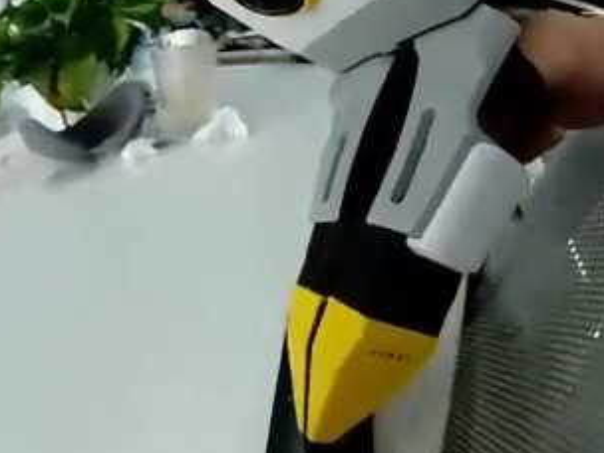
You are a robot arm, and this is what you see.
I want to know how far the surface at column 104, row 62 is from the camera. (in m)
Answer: 0.498 meters.
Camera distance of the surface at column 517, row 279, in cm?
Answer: 19.4 centimeters.
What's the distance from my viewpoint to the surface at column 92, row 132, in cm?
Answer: 52.8 centimeters.
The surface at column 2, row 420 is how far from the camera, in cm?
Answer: 15.3 centimeters.
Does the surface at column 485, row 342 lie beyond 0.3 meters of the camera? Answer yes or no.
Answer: No.
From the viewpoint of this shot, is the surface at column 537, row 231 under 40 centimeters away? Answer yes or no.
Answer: Yes.
